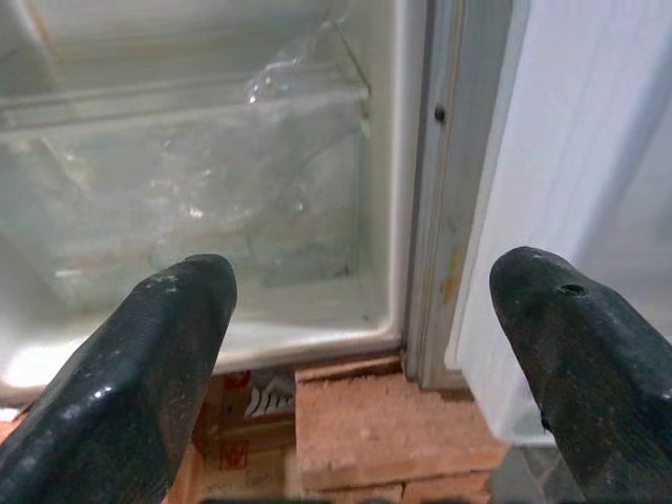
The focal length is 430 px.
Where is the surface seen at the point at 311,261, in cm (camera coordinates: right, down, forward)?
(-3.2, 1.2, 49.6)

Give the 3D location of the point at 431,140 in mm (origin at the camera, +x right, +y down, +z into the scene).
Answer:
(55, -67, 258)

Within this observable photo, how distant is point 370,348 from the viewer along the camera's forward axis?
458 millimetres

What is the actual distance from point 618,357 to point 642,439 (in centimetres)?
1.1

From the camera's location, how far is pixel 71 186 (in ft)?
1.290

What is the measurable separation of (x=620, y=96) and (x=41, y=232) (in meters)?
0.483

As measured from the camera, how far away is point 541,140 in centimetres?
19.7

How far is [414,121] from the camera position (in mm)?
275

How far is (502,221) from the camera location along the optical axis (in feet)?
0.816

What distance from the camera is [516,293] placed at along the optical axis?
3.50 inches

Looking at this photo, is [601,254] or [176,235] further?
[176,235]

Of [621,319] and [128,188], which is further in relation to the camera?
[128,188]

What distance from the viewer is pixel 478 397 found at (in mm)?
335

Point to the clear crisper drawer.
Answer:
[179,200]

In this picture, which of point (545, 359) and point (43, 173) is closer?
point (545, 359)

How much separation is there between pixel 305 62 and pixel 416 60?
0.238 m

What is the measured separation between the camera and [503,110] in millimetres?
221

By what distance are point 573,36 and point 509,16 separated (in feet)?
0.138
